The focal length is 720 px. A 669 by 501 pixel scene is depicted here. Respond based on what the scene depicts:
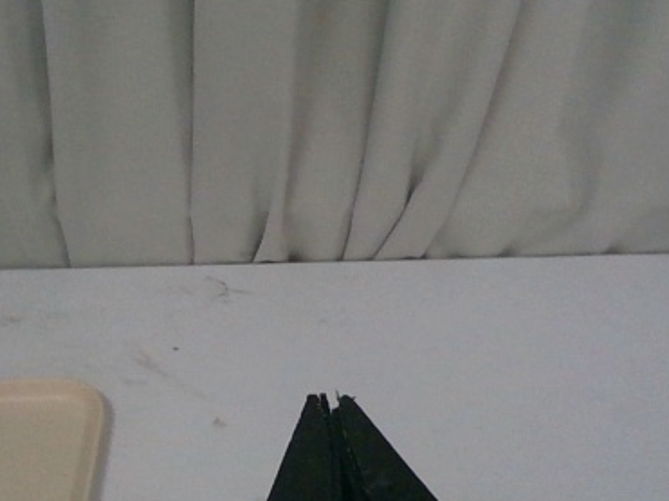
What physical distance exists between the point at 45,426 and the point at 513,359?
12.24 inches

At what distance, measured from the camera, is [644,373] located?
20.12 inches

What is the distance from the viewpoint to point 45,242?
529mm

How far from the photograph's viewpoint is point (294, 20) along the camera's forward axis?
445 mm

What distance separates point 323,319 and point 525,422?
15.3 centimetres

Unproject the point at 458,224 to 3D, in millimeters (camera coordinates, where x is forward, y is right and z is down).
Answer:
(579, 96, -21)

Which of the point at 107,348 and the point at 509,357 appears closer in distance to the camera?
the point at 107,348

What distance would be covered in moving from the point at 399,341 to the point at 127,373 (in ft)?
0.623

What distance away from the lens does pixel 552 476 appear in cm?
42.4

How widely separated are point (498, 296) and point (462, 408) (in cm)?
13.4

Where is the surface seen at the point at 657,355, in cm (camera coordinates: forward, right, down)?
(52.8, 22.2, 7.3)

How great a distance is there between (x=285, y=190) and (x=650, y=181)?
277mm

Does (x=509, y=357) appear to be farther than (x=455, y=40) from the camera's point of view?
Yes

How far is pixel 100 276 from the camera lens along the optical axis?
0.547 m

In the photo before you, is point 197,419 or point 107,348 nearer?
point 197,419

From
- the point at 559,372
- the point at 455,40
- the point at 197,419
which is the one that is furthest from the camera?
the point at 559,372

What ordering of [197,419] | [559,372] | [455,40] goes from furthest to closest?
[559,372] > [455,40] > [197,419]

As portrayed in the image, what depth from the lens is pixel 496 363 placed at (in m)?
0.505

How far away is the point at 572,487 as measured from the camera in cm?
41.9

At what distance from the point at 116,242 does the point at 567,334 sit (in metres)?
0.340

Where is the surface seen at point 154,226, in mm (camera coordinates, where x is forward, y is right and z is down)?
(534, -137, -19)

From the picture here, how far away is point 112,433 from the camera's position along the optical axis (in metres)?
0.413

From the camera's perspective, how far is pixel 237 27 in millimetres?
440
